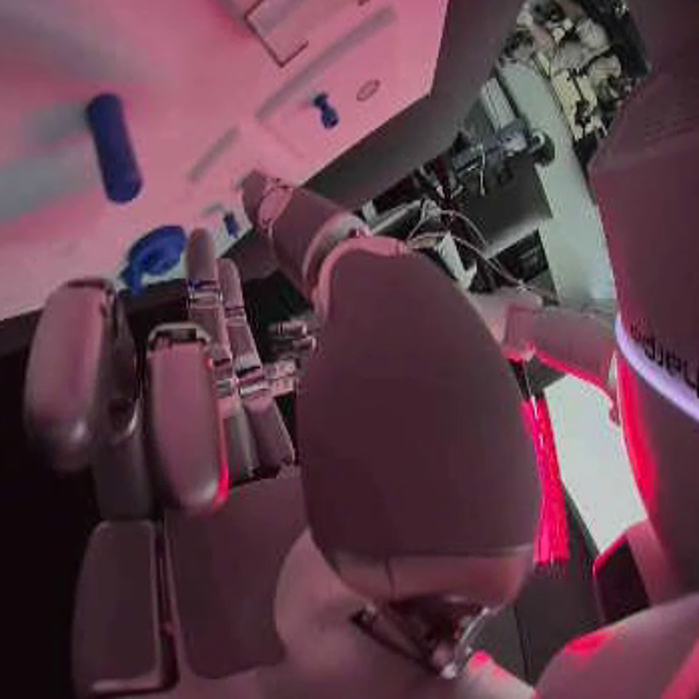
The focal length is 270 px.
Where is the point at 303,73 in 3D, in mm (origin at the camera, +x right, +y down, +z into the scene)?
(-25, -145, 138)

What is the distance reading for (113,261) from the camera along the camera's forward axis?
0.174 m

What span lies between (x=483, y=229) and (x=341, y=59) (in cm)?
148.5

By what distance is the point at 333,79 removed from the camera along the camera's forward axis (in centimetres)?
15.2

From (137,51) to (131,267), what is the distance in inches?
7.29

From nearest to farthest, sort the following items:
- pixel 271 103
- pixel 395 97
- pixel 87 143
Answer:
pixel 87 143 < pixel 271 103 < pixel 395 97

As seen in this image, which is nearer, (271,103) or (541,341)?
(271,103)

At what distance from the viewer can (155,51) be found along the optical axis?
0.216 feet

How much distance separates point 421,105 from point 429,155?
30.6 centimetres

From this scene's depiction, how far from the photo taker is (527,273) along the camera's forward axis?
267.2cm

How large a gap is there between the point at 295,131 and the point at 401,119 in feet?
0.610

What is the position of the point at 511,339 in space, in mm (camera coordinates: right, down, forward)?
(323, -10, 493)

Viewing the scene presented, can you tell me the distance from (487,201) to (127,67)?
5.312 feet

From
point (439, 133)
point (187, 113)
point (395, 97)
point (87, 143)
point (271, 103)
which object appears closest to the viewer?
point (87, 143)

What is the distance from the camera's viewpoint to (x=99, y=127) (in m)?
0.062

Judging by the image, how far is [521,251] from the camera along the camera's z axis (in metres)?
2.625

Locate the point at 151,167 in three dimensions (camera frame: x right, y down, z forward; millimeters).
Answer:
(-124, -92, 124)

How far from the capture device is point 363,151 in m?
0.335

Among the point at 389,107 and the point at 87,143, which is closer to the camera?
the point at 87,143

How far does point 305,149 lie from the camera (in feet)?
0.757

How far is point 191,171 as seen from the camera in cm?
15.7

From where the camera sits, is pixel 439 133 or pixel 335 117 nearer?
pixel 335 117

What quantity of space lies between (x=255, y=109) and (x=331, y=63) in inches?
2.27
